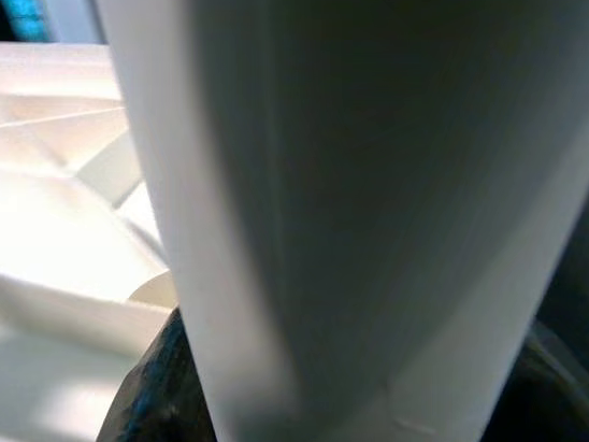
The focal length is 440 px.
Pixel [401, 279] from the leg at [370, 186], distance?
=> 0.5 inches
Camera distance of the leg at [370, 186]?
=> 1.8 inches
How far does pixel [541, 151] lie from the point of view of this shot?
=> 2.0 inches
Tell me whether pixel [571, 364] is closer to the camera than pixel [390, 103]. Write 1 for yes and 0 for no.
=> 0
